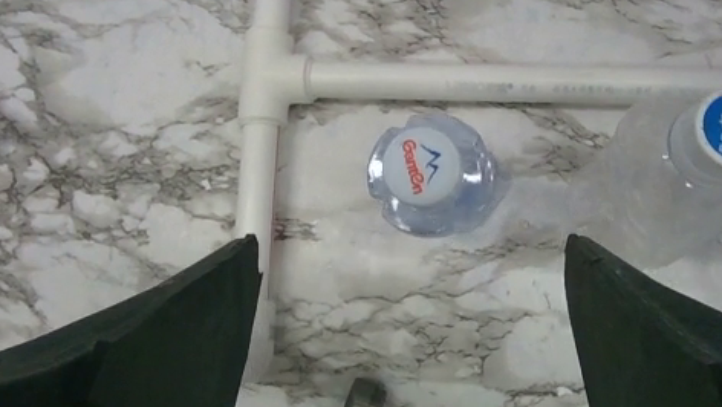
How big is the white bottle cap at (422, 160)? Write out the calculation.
Physical size ≈ 3.0 cm
Edges: (422, 127), (422, 205)
Size in pixels = 205 - 127 = 78 px
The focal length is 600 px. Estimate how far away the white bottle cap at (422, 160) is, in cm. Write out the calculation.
Depth = focal length × physical size / size in pixels = 600 × 3.0 / 78 = 23.1 cm
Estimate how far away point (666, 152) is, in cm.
22.4
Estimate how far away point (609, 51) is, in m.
0.425
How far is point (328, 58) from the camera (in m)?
0.438
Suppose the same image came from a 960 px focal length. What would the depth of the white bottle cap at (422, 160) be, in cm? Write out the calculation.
Depth = focal length × physical size / size in pixels = 960 × 3.0 / 78 = 36.9 cm
